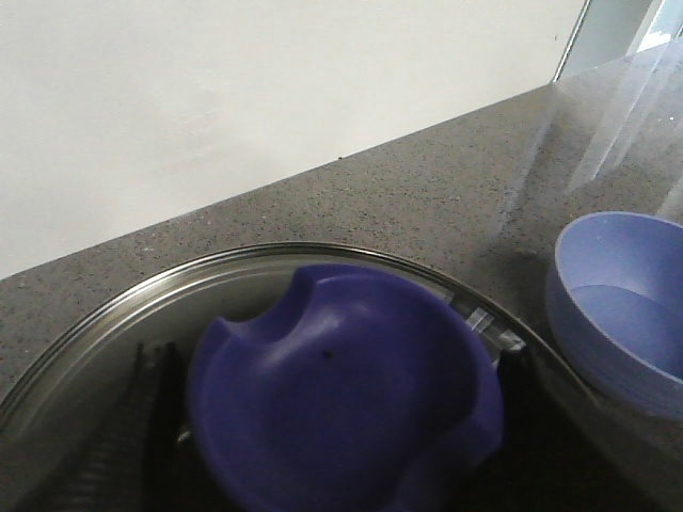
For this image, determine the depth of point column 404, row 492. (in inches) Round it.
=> 3 inches from the camera.
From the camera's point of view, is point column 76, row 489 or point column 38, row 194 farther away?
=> Point column 38, row 194 is more distant.
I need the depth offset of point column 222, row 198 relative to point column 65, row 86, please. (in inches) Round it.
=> Approximately 5 inches.
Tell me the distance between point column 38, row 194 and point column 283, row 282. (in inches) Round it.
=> Straight line: 9 inches.
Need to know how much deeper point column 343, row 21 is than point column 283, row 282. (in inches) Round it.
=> I'd say 8 inches.
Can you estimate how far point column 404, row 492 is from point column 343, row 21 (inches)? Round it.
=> About 15 inches.
